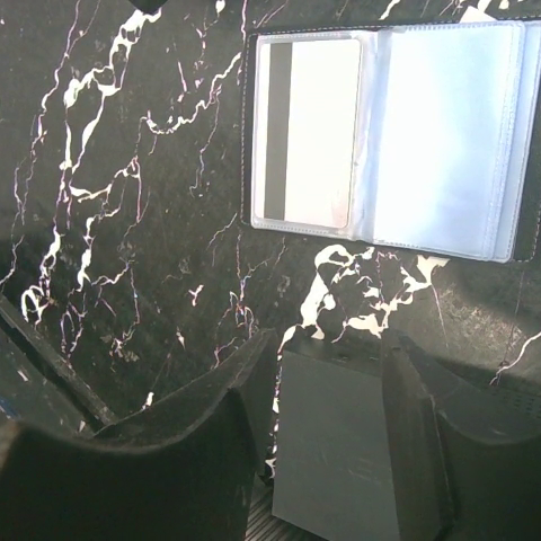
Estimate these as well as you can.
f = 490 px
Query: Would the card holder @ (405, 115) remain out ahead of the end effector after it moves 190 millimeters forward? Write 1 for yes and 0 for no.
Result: 0
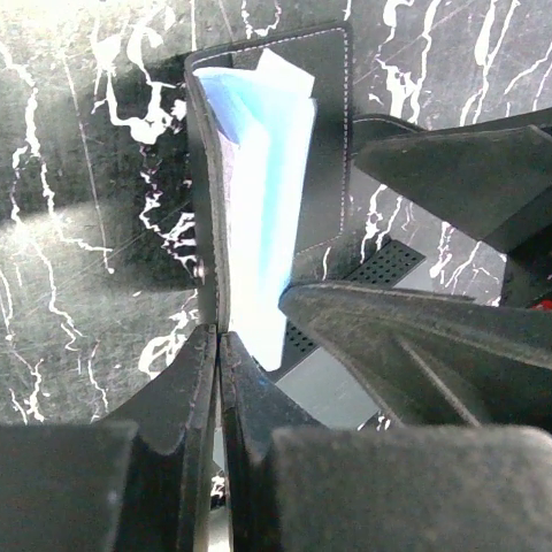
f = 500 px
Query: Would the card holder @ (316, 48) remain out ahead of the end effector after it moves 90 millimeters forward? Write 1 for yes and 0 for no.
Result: 1
